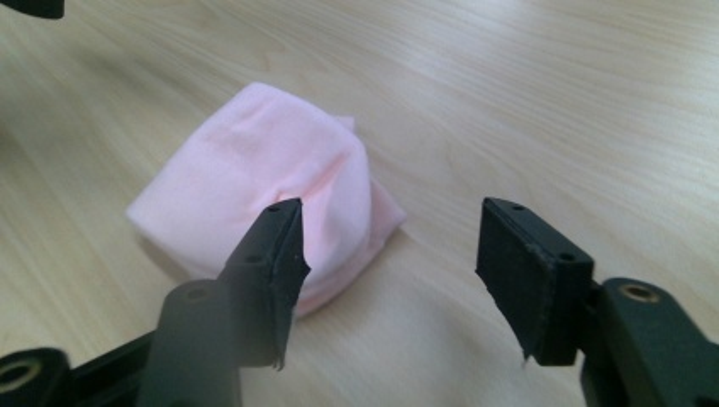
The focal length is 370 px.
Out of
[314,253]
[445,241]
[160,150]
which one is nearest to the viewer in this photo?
[314,253]

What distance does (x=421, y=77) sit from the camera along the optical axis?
21.1 centimetres

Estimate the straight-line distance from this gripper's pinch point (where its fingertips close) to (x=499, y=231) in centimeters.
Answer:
3.5

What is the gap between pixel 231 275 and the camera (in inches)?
2.74

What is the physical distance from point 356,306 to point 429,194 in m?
0.06

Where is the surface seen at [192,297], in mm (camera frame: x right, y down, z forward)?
(-29, 17, 65)

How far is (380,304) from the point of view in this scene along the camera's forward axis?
0.437 feet

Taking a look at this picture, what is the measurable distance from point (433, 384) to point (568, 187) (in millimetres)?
102

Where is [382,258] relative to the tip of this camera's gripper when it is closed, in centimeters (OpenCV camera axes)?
(0.0, 1.5, 3.2)

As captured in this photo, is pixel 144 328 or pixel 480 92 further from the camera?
pixel 480 92

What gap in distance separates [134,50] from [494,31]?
0.798 ft

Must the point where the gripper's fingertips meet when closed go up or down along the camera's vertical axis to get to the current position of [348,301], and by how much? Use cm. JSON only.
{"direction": "down", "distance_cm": 2.9}

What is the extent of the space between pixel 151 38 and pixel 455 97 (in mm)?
219

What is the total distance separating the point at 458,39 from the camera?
0.761ft

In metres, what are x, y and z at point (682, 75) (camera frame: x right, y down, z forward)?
(0.174, -0.068, 0.196)

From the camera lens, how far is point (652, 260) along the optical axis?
0.14m

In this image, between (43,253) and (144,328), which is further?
(43,253)

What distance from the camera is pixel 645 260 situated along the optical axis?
136 mm

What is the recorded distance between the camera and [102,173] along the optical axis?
18.4cm

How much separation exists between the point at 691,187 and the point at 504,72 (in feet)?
0.34

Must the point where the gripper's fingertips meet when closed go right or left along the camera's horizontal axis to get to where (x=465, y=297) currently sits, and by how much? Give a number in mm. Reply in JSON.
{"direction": "right", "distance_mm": 29}

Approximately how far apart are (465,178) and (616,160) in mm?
69

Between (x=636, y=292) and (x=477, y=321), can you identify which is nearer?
(x=636, y=292)

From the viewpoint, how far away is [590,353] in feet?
0.22

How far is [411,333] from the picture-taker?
126 mm

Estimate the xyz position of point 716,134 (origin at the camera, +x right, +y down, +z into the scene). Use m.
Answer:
(0.166, -0.032, 0.170)

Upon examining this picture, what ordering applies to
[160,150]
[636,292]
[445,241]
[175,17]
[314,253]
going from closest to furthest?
[636,292]
[314,253]
[445,241]
[160,150]
[175,17]
